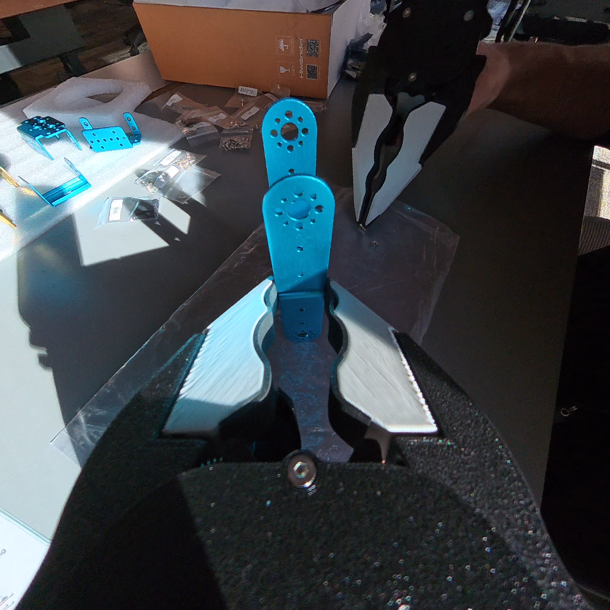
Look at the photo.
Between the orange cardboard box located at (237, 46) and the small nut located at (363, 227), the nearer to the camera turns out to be the small nut.
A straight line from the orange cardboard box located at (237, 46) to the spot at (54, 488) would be 519mm long.
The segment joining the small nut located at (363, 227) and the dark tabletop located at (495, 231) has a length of 126mm.
